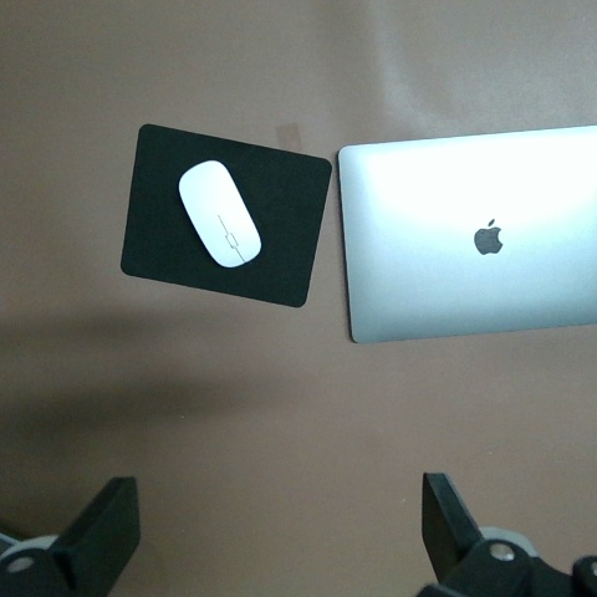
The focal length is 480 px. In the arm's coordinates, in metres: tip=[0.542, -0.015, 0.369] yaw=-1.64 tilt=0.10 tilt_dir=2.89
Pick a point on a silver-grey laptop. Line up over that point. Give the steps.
Silver-grey laptop: at (481, 233)
Going straight down, the gripper lands at: (310, 298)
Error right in the picture ≈ 0.185 m
Error up in the picture ≈ 0.067 m
Picture right, in the arm's axes = (cos(yaw), sin(yaw)) = (cos(-1.64), sin(-1.64)) = (-0.069, -0.998)
Picture up, in the arm's axes = (-sin(yaw), cos(yaw)) = (0.998, -0.069)
Move = error right × picture right + error up × picture up = 0.185 × (-0.069, -0.998) + 0.067 × (0.998, -0.069) = (0.054, -0.189) m
Goal = tip + move = (0.542, -0.015) + (0.054, -0.189) = (0.596, -0.204) m
Length of the move = √(0.054² + (-0.189)²) = 0.197 m
Lined up before the move (within 0.02 m)? 0.197 ≥ 0.02, so no
